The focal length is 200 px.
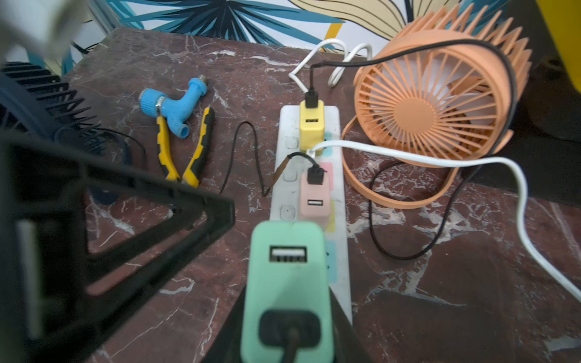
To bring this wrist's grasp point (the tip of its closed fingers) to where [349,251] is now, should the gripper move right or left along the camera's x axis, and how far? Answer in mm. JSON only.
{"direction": "right", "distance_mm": 69}

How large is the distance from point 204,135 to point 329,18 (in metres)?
0.294

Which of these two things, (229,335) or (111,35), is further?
(111,35)

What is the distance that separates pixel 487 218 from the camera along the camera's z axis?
0.753 feet

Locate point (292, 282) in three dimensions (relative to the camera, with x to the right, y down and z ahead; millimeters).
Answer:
(2, 30, 63)

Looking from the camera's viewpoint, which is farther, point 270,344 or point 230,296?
point 230,296

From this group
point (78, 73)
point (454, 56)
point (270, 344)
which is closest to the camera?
point (270, 344)

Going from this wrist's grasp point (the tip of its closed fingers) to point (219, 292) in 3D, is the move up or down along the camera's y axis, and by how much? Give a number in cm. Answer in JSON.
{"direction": "down", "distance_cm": 5.9}

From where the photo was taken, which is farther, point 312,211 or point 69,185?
point 312,211

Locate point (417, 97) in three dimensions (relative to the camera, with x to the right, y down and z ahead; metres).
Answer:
(0.121, -0.070, 0.186)

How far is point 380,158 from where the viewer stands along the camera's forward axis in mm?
270

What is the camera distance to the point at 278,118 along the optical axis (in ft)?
1.025

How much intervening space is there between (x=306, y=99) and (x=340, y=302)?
0.173 meters

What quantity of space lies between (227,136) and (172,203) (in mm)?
226

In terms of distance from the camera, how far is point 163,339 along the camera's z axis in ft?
0.644

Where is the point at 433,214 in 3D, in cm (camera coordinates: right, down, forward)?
(17.0, 3.8, 23.4)

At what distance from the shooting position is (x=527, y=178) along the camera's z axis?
204 millimetres

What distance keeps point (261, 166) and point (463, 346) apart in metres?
0.264

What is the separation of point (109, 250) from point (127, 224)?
0.171m

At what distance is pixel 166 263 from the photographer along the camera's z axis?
8.4 centimetres

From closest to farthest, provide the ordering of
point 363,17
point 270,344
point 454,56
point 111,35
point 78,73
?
point 270,344 < point 454,56 < point 363,17 < point 78,73 < point 111,35

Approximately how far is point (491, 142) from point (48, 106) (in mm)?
405

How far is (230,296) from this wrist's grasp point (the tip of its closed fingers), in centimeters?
14.2

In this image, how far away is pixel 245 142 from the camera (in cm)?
29.5

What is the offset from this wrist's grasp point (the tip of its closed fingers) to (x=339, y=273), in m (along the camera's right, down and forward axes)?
(0.048, 0.029, 0.090)

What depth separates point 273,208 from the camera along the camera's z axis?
0.218 meters

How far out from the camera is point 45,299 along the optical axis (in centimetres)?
5.6
